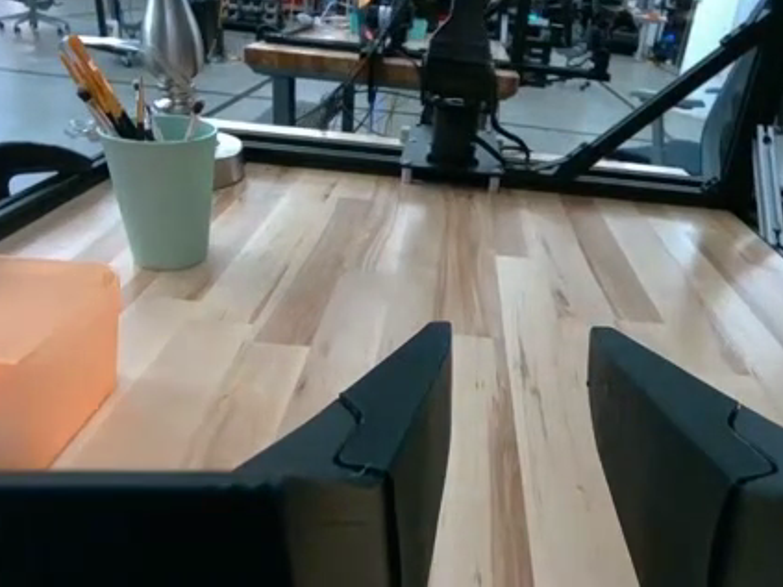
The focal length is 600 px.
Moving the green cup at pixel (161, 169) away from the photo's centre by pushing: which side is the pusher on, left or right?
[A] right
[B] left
A
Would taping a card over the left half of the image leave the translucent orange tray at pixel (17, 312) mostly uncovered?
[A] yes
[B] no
B
